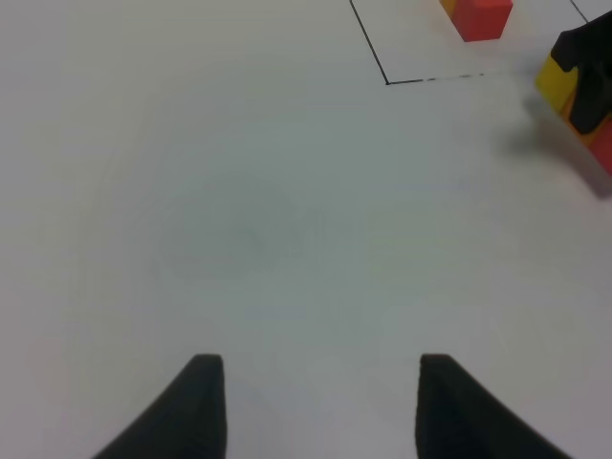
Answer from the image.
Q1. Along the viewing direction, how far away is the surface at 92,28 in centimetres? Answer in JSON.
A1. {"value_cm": 56.1}

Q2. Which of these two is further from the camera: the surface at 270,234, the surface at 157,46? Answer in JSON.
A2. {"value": "surface at 157,46"}

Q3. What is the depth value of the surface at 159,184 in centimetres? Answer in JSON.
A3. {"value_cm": 44.3}

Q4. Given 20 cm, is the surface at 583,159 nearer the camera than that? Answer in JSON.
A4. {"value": false}

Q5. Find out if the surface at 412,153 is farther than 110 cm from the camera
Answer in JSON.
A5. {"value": false}

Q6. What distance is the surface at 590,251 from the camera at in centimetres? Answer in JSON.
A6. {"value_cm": 43.5}

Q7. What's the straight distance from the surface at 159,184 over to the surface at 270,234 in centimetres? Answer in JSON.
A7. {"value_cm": 9.7}

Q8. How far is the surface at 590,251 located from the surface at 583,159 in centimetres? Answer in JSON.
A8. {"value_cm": 10.0}

